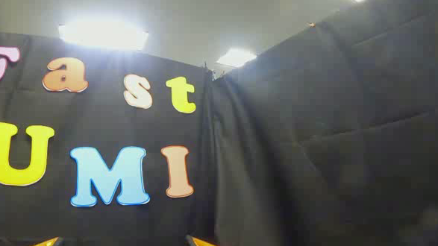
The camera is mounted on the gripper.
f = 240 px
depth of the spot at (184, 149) The depth is 127.1 centimetres.
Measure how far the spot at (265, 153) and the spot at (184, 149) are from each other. approx 42.5 centimetres
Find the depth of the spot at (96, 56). Close to 120.3 centimetres.
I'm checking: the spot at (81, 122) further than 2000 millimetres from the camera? No.
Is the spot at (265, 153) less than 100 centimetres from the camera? No.
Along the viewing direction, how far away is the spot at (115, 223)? Around 87.6 centimetres.
